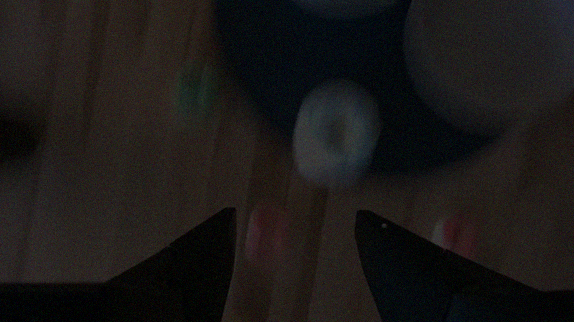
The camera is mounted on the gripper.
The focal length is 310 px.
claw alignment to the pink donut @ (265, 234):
2 cm to the left, then 12 cm down
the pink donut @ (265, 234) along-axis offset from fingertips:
20 cm
